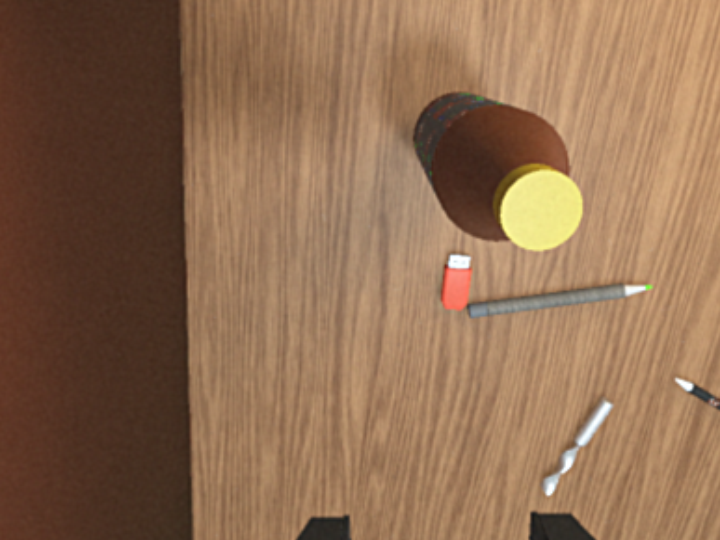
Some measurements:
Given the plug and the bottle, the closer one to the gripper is the bottle.
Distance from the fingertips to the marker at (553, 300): 311mm.
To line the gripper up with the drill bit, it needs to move 149mm right.
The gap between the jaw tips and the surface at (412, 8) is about 323mm.
